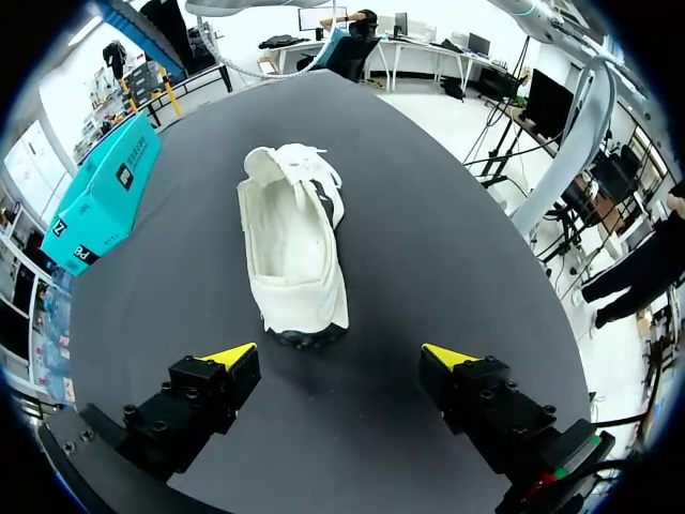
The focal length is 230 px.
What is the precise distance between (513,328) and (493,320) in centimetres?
3.6

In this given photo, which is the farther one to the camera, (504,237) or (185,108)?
(185,108)

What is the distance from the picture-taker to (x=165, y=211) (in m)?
0.335

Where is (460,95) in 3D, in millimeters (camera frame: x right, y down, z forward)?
(1771, -2457, 2301)

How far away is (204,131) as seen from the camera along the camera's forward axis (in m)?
0.481

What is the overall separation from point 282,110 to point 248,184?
460 mm

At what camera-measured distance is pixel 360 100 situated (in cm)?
50.7

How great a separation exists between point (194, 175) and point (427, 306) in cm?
49.2

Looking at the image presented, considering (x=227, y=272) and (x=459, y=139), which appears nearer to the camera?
(x=227, y=272)

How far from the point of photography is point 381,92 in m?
2.237

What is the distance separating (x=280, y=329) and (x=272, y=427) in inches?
5.00

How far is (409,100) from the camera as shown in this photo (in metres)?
2.136

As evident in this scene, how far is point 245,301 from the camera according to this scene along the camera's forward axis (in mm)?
254

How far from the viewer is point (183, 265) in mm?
278

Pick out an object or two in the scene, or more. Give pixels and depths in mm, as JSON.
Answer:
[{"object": "shoe", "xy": [290, 252], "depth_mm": 191}]

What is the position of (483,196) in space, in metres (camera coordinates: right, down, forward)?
(0.252, -0.116, 0.330)

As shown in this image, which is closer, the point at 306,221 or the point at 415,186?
the point at 306,221

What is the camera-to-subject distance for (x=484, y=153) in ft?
5.331
